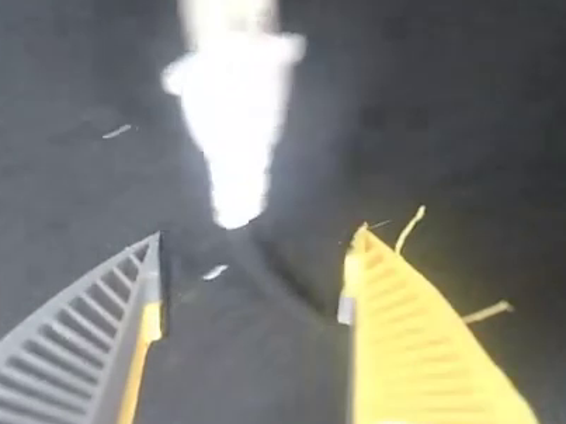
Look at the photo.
Q: need distance the spot at pixel (412, 79) to the white two-prong plug located at (236, 96)
(Unit: m)
A: About 0.037 m
Q: Let me know the depth of the spot at pixel (412, 79). (Unit: m)
A: About 0.134 m
Q: What's the 3D distance the spot at pixel (304, 381) to the spot at pixel (263, 177) (m)?
A: About 0.058 m
Q: How far does the white two-prong plug located at (236, 96) lie from the point of view of this shot (m)?
A: About 0.131 m
Q: depth of the spot at pixel (263, 177)
(Unit: m)
A: About 0.142 m
